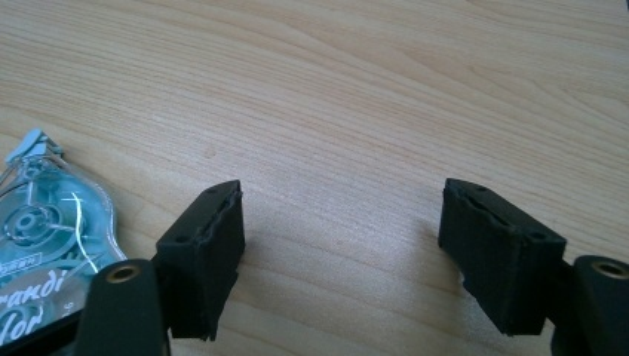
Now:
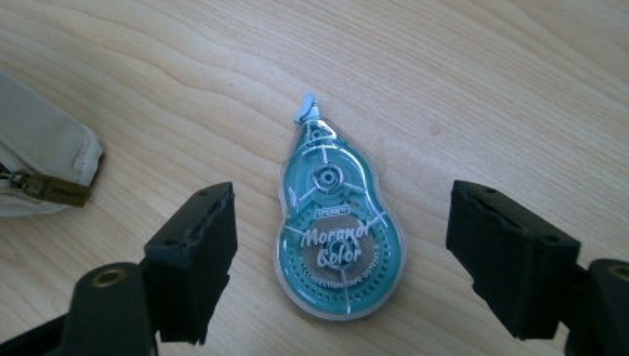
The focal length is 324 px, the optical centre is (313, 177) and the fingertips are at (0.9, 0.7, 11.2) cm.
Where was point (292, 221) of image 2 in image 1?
out of view
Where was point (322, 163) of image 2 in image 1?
[23, 206]
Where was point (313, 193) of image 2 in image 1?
[1, 247]
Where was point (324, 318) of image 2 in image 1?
out of view
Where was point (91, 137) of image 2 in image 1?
out of view
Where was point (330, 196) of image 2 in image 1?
[29, 247]
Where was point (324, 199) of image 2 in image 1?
[17, 252]
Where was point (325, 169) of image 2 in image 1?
[24, 212]
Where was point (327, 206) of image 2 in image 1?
[11, 260]
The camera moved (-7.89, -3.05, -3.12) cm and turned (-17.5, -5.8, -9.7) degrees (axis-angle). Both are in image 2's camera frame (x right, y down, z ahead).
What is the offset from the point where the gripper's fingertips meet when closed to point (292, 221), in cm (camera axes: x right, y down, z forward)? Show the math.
Same point in image 1: out of view, so can't triangulate
Depth ≈ 12.9 cm
Right of the camera = (x − centre x) × depth / focal length = (292 − 313) × 12.9 / 324 = -0.8 cm
Down from the camera = (y − centre y) × depth / focal length = (221 − 177) × 12.9 / 324 = 1.8 cm
From the fingertips = (right, down, depth) − fingertips = (-0.8, 1.8, 12.9) − (0.9, 0.7, 11.2) = (-1.7, 1.1, 1.7) cm
Would closing now pinch that exact spot? maybe
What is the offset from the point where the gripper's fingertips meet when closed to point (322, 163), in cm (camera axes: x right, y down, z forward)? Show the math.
Same point in image 1: (23, 206)
Lens distortion: small
Without the rotation = (23, 206) rotated by (17.5, 5.8, 9.7) degrees = (75, 63)
Parallax in x = 75 − 322 = -247 px
Pixels from centre = 75 − 313 = -238 px
Depth = (focal length × move right − pixels from centre × move ahead) / parallax = (324 × (-7.89) − (-238) × (-3.12)) / (-247) = (-2556.36 − 742.56) / (-247) = -3298.92 / (-247) = 13.4 cm
Right of the camera = (x − centre x) × depth / focal length = (322 − 313) × 13.4 / 324 = 0.4 cm
Down from the camera = (y − centre y) × depth / focal length = (163 − 177) × 13.4 / 324 = -0.6 cm
From the fingertips = (right, down, depth) − fingertips = (0.4, -0.6, 13.4) − (0.9, 0.7, 11.2) = (-0.5, -1.3, 2.2) cm
Would closing now pinch that exact spot? no
